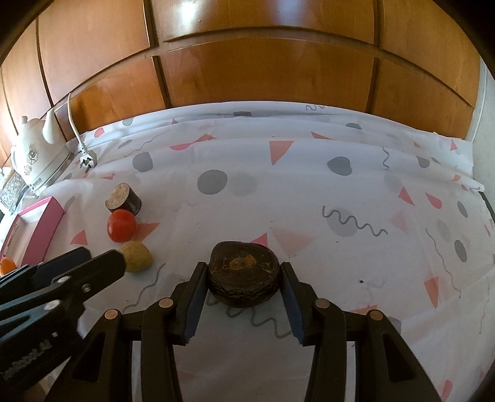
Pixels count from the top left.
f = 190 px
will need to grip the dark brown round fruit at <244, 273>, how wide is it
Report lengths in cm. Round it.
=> I'd put it at 4 centimetres.
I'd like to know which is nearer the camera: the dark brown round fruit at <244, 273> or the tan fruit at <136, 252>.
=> The dark brown round fruit is closer.
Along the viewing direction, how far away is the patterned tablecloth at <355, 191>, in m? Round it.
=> I'd estimate 0.17 metres.
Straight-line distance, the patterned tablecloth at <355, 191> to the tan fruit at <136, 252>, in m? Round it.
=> 0.21 metres
